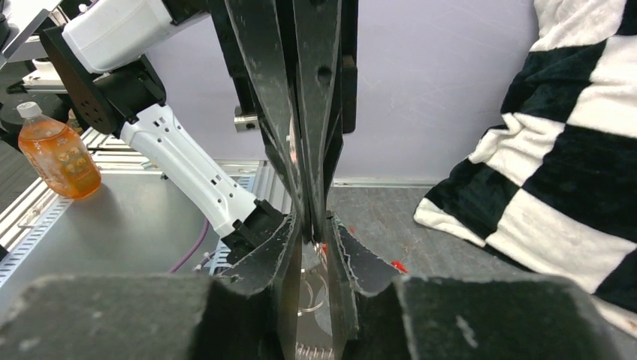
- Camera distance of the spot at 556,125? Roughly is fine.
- It's about 49 centimetres away.
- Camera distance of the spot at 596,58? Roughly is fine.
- It's about 45 centimetres away.
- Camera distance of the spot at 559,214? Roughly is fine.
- It's about 49 centimetres away.
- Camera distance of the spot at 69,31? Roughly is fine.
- It's about 34 centimetres away.
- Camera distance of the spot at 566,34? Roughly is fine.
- It's about 50 centimetres away.
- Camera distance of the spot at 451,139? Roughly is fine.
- It's about 73 centimetres away.
